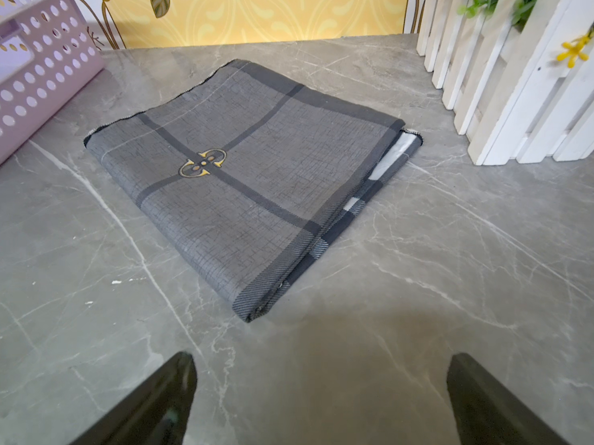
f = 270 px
Tell me the sideways distance I'd have to cover to line up with the picket box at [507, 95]. Use centimeters. Spell it out. thirteen centimetres to the right
Should the end effector go left or right so it's aligned with the grey checked pillowcase? left
Quick check: fingertips to the grey checked pillowcase, along the approach axis, how far? Use centimeters. Spell it out. sixteen centimetres
What distance along the pointing axis separates the jaws from the picket box? Use centimeters. Spell it out. fourteen centimetres
